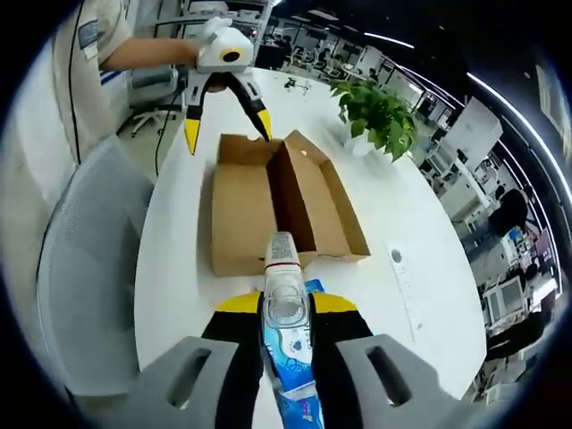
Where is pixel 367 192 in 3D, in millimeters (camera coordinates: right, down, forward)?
(260, -60, 563)

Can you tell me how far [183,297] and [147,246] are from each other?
12.1cm

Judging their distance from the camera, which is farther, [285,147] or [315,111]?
[315,111]

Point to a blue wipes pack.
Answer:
(291, 363)

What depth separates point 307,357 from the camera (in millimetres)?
221

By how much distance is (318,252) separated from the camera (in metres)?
0.28

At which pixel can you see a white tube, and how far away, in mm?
(280,259), 147 mm

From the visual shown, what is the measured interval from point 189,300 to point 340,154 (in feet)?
2.12

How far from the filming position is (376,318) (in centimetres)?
32.0

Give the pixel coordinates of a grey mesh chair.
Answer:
(80, 268)

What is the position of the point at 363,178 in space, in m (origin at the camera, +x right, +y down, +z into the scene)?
(0.265, -0.114, 0.607)

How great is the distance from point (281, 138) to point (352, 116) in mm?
263

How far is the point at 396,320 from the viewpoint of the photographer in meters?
0.33

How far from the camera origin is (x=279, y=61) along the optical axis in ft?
7.07

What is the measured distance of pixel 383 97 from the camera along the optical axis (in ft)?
1.50

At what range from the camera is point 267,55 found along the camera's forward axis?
1.99m

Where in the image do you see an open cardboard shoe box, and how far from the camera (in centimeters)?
(241, 214), 37.9 centimeters

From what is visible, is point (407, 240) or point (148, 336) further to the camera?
point (407, 240)

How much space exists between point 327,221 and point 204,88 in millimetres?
330

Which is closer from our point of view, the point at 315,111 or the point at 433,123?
the point at 315,111

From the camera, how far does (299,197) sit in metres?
0.34

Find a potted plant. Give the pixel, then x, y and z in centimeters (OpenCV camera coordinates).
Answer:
(375, 107), at (29.2, -33.9, 50.0)
